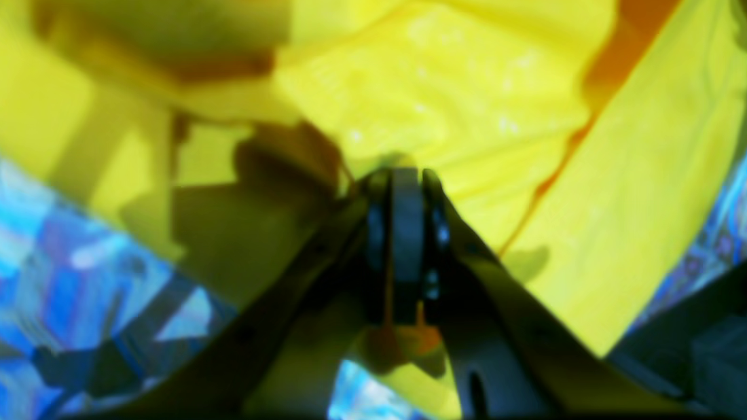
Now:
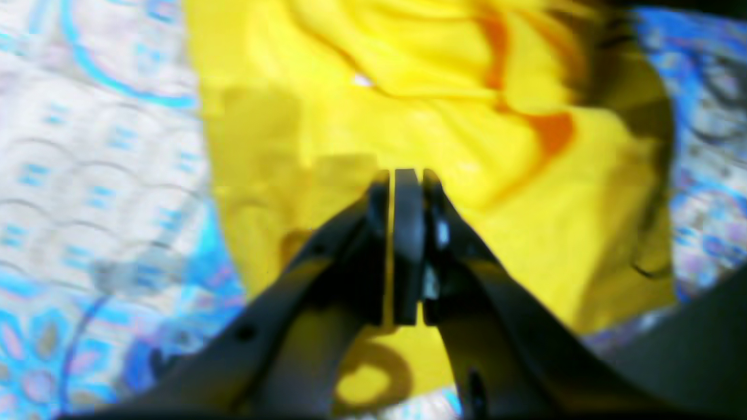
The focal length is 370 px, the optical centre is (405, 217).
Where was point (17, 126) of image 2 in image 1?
out of view
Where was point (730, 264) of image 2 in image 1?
out of view
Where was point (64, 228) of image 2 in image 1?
out of view
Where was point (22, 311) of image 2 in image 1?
out of view
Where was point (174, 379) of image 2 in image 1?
on the gripper
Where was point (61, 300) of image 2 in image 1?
out of view
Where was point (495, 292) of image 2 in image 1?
on the gripper
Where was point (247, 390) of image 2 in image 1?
on the gripper
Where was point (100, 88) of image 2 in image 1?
out of view
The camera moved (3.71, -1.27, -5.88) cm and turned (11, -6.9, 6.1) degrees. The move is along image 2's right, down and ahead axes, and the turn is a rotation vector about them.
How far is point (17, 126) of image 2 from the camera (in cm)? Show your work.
Match in image 1: out of view, so can't triangulate
Depth ≈ 15.6 cm
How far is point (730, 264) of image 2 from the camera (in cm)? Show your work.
Match in image 1: out of view, so can't triangulate
Depth ≈ 25.3 cm
